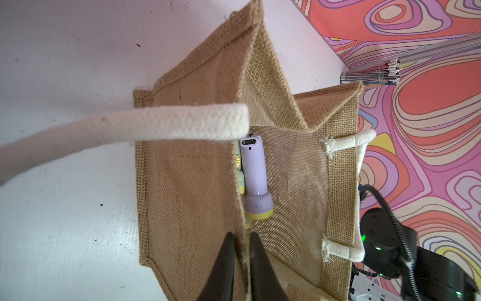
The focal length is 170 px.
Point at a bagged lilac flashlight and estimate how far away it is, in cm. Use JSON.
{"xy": [253, 169], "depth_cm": 27.0}
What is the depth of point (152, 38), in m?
0.26
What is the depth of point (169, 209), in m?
0.18
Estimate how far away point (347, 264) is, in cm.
19.8
